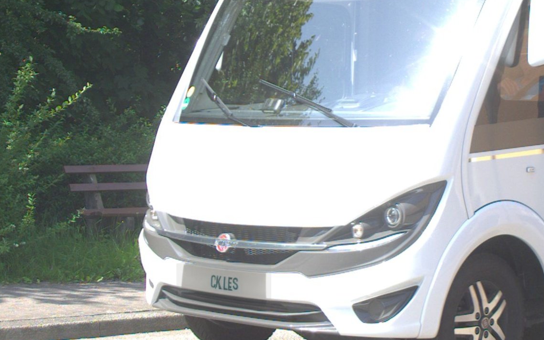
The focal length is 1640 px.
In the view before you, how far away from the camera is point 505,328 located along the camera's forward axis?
27.8 feet

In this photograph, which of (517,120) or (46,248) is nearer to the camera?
(517,120)

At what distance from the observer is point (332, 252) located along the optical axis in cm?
884

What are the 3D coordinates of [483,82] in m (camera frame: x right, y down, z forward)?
(1.34, -0.56, 10.53)

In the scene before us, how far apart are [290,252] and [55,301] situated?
243 centimetres

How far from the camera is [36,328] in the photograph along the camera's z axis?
32.6 feet

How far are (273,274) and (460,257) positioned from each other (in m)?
1.22

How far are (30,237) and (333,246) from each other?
4488mm

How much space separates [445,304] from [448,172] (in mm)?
680

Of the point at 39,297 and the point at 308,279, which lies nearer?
the point at 308,279

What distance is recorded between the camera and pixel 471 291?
8.46m

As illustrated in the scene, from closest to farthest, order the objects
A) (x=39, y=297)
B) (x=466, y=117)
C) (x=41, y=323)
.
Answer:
(x=466, y=117), (x=41, y=323), (x=39, y=297)

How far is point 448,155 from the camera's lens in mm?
8558

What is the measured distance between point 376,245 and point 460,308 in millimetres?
566

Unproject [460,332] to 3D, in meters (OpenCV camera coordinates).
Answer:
(0.97, 0.83, 8.49)

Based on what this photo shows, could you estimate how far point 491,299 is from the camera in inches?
332

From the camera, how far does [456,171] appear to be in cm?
847

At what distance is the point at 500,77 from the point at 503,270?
8.54 ft

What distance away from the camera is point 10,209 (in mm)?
11859

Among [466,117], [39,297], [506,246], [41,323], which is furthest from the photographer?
[39,297]

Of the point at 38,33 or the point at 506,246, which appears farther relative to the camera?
the point at 38,33

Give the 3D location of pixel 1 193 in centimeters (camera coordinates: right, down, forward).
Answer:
(-196, 17, 1180)

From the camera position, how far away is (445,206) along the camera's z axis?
8454 mm
